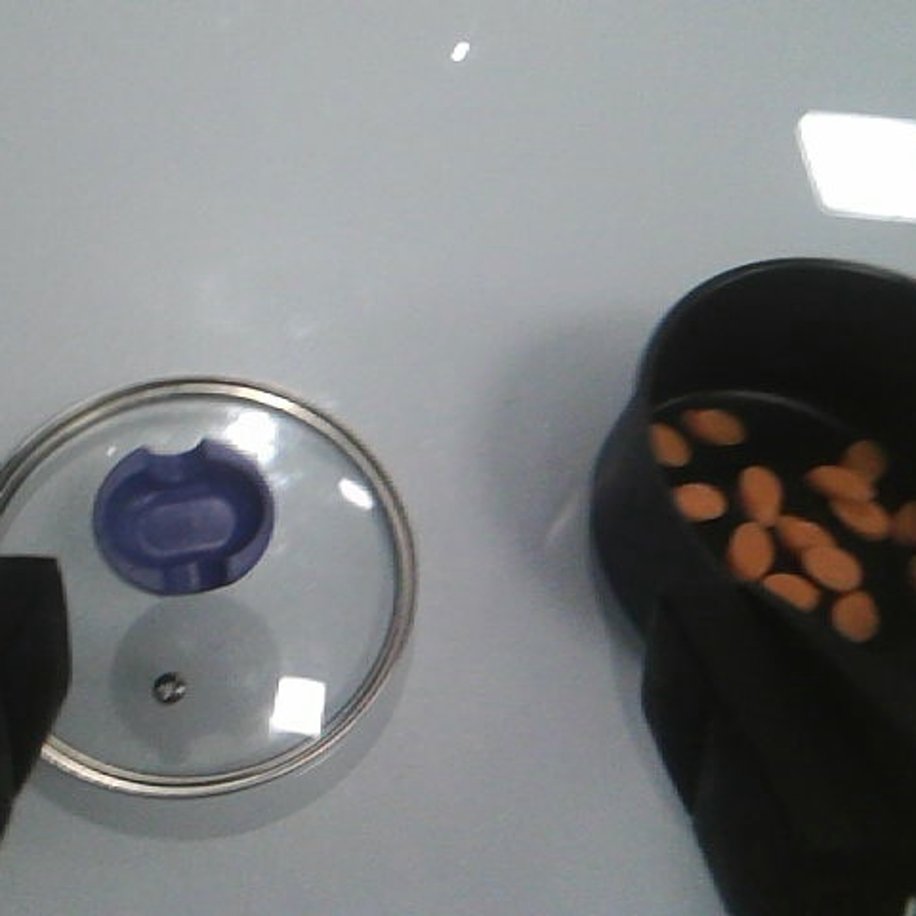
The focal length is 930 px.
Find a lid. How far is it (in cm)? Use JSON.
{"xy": [229, 539], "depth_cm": 32.0}
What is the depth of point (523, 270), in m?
0.461
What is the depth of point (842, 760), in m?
0.082
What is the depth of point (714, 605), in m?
0.103
